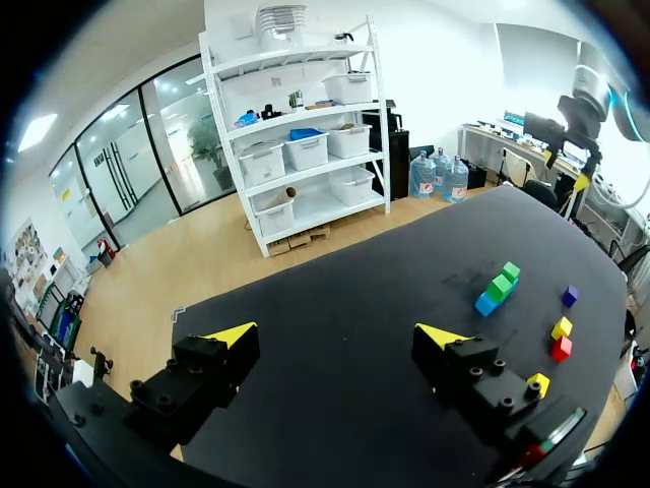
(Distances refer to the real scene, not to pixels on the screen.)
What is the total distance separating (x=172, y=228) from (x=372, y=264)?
307.7cm

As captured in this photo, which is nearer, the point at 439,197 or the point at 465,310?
the point at 465,310

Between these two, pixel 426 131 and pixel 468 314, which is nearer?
pixel 468 314

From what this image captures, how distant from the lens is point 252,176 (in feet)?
4.186

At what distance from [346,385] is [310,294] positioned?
0.176 m

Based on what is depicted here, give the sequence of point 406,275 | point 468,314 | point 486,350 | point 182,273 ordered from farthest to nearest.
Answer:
point 182,273 → point 406,275 → point 468,314 → point 486,350

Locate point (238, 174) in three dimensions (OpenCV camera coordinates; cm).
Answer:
(-61.5, -47.1, 120.7)

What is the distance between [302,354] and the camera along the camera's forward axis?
0.286 m

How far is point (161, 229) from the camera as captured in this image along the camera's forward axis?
2.403 meters

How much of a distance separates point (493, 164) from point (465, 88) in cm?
118.8

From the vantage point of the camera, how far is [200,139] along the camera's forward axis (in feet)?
7.130

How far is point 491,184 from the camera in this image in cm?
215.8

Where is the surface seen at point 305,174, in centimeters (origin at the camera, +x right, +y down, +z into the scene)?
(-20.1, -50.1, 138.1)

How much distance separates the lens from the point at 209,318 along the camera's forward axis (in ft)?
1.138

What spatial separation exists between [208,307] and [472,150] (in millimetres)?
3307

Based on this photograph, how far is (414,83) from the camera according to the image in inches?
64.95

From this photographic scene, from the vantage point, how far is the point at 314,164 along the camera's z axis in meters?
1.394

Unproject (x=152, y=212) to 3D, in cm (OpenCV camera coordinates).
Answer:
(-278.4, -54.2, 236.0)

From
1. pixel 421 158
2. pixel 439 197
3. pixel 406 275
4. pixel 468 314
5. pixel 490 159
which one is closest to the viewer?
pixel 468 314

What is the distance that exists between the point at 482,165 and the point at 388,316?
3.394m

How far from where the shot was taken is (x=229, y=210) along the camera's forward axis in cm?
240.4

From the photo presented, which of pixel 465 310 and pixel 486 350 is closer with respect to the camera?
pixel 486 350

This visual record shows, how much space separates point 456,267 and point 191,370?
1.408ft
